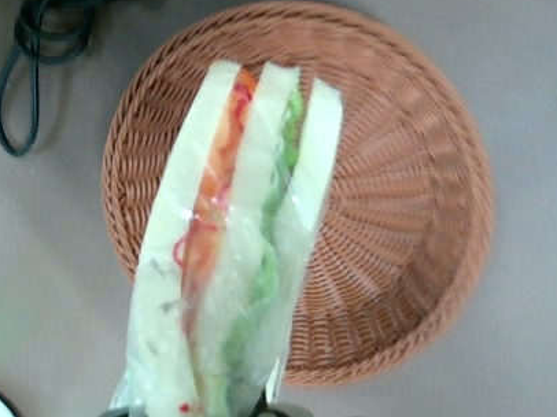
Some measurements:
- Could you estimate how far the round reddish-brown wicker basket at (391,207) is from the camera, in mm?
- about 414 mm
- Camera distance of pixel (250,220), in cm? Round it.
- about 13 cm
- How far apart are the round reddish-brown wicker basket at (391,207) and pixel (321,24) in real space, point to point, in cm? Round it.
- about 15 cm
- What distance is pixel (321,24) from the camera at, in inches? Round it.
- about 14 in
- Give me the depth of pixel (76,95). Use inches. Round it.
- about 18 in
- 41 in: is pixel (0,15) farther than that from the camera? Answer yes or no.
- no
